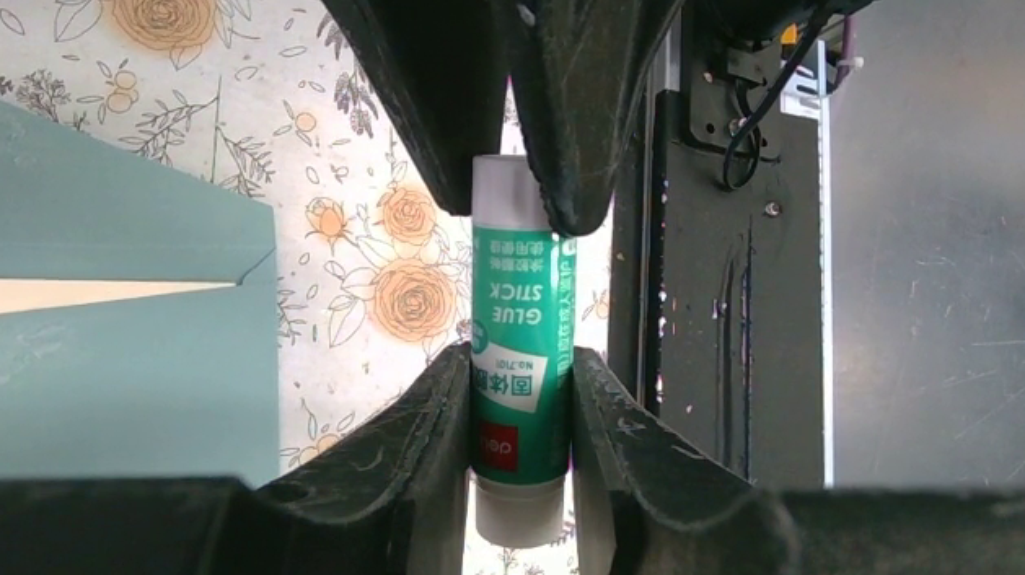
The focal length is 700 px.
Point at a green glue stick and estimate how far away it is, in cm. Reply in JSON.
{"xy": [525, 258], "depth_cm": 12.4}
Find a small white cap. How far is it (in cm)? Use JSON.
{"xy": [515, 507], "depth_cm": 13.0}
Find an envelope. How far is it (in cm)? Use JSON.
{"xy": [59, 352], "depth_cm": 27.7}
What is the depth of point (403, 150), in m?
0.346
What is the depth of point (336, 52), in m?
0.339
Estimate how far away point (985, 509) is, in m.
0.033
